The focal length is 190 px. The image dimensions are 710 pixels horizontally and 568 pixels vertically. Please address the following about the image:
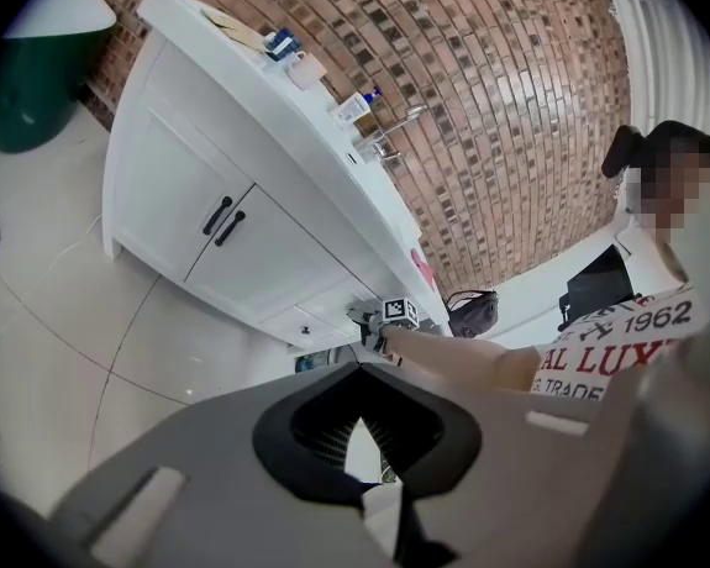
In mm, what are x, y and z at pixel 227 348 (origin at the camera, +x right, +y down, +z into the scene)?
(-533, 279, 680)

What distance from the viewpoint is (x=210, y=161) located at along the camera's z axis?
23.6cm

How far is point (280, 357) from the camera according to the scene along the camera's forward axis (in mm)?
892

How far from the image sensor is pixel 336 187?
0.260 metres

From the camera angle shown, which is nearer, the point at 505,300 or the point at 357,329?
the point at 357,329

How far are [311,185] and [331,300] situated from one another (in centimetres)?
33.6

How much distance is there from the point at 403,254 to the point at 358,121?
566 millimetres

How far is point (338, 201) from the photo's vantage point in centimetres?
27.9

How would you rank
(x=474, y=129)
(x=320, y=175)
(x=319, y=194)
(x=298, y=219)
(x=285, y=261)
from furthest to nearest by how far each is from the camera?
(x=474, y=129)
(x=285, y=261)
(x=298, y=219)
(x=319, y=194)
(x=320, y=175)

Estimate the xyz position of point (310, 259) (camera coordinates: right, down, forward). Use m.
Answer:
(-0.104, -0.056, 0.424)

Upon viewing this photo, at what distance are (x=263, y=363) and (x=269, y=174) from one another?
0.825 meters

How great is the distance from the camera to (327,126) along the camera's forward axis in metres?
0.446

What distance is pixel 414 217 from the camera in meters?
0.863

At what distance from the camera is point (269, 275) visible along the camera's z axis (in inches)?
18.13

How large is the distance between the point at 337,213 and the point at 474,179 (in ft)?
2.530

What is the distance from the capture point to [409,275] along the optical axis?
42.7cm

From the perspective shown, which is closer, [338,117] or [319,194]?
[319,194]

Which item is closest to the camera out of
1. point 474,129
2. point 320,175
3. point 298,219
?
point 320,175

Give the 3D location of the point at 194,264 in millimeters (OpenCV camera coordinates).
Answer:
(-444, -47, 420)

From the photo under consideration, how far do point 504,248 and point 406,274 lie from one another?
1.079m

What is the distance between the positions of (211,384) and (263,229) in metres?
0.655

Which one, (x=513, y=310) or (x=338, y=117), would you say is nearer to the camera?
(x=338, y=117)

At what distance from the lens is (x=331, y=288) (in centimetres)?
50.2
